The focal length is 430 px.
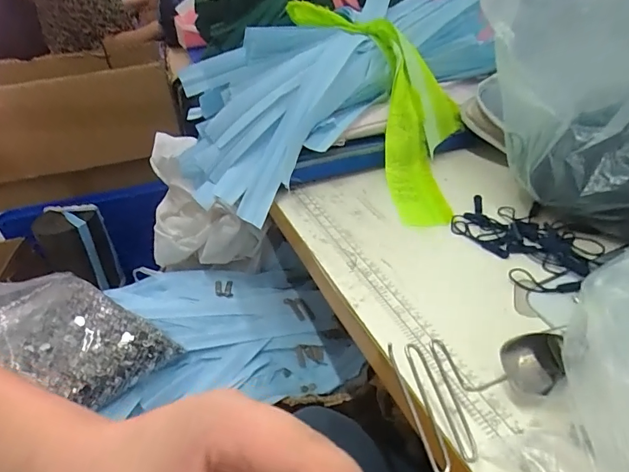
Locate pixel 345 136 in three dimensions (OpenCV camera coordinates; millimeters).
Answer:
(38, -120, 516)

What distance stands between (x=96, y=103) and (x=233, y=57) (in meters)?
0.643

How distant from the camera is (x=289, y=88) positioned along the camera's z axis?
49.0 cm

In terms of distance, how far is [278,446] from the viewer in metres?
0.157

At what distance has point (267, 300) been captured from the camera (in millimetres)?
654

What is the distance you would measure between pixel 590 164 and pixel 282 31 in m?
0.355

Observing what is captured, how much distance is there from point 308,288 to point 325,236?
10.01 inches

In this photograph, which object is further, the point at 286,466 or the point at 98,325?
the point at 98,325

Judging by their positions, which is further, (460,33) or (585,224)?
(460,33)

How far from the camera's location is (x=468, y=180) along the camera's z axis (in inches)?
20.35

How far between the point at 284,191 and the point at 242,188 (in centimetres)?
4.8

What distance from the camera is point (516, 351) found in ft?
0.895

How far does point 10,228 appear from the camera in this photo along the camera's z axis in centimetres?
98.5

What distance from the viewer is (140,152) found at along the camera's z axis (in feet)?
3.252

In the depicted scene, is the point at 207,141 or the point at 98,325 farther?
the point at 98,325

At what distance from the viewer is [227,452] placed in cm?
16.5

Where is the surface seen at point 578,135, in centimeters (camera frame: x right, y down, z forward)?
(21.4, -8.1, 35.2)

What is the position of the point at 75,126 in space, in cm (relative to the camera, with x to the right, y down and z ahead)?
(-56.6, -25.9, 100.0)

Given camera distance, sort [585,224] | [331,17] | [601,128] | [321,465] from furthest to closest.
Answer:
[331,17] > [585,224] > [601,128] > [321,465]

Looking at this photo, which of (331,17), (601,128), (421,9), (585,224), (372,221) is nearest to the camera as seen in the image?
(601,128)

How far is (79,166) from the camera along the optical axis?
1004 millimetres

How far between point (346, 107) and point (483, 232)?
0.754ft

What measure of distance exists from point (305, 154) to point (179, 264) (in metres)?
0.338
